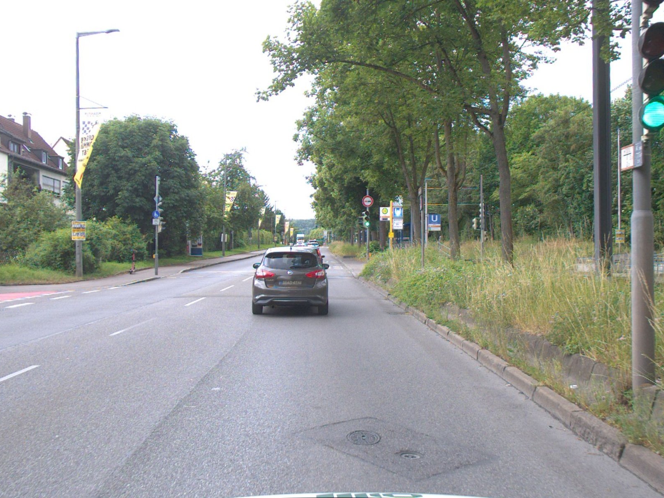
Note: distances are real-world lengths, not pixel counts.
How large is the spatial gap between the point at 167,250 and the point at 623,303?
5355cm

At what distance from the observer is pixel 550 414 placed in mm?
6277

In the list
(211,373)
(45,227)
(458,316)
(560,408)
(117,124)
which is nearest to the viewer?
(560,408)

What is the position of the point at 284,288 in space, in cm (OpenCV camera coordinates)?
(-104, 82, 1463)

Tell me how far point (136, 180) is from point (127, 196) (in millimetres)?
1534

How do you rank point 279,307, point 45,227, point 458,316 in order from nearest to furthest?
point 458,316 < point 279,307 < point 45,227

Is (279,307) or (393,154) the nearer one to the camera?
(279,307)

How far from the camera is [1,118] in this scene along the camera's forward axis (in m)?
58.2

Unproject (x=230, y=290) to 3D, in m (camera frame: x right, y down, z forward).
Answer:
(-3.58, 1.41, 23.80)

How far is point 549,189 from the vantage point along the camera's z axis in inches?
2090

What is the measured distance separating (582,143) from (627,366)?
1926 inches

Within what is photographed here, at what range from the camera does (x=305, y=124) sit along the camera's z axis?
3253 cm

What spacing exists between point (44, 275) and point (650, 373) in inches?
1083

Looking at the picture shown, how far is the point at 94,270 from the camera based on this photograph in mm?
33951

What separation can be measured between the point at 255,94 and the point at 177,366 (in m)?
9.12

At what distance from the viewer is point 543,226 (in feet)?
197

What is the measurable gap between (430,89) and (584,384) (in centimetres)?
1131

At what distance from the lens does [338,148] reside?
30855 millimetres

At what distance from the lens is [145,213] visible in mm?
47240

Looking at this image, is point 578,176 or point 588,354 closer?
point 588,354

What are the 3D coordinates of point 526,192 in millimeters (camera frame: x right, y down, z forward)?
(18480, -5119, 63754)

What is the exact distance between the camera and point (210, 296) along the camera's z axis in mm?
20705
